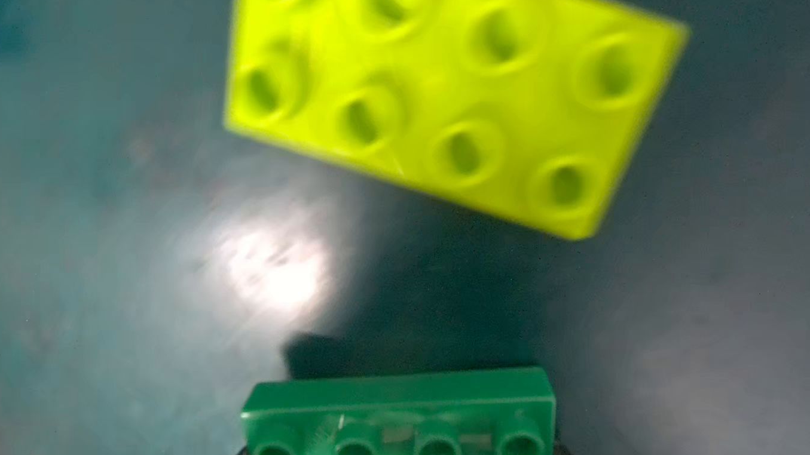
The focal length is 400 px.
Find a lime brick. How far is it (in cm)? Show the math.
Pixel: (422, 65)
Edges: (235, 5), (640, 134)
Span in the image = sqrt((640 - 235)^2 + (134 - 5)^2) = 425 px
True span ≈ 6.4 cm
Depth = focal length * true span / span in the image = 400 * 6.4 / 425 = 6.0 cm
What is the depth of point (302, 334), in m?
0.094
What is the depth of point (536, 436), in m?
0.075
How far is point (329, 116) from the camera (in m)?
0.064
